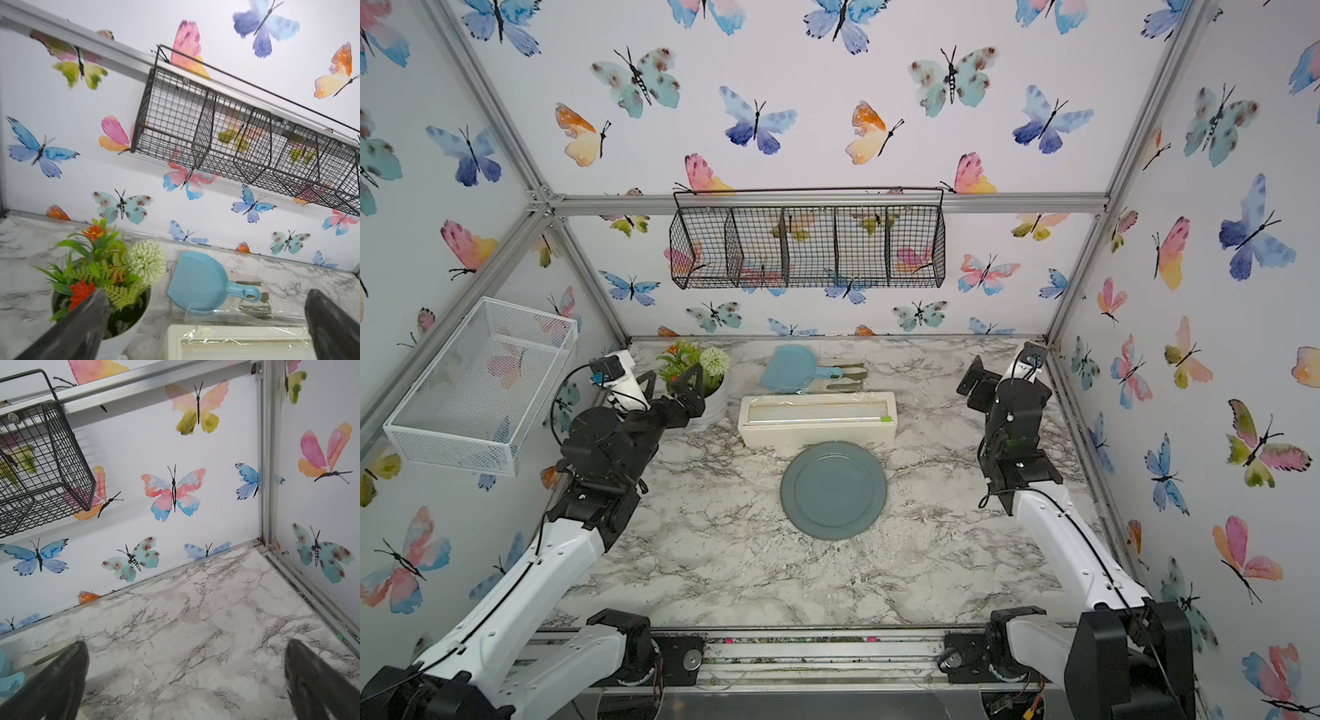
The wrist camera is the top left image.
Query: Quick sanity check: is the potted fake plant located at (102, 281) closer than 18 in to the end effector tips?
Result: Yes.
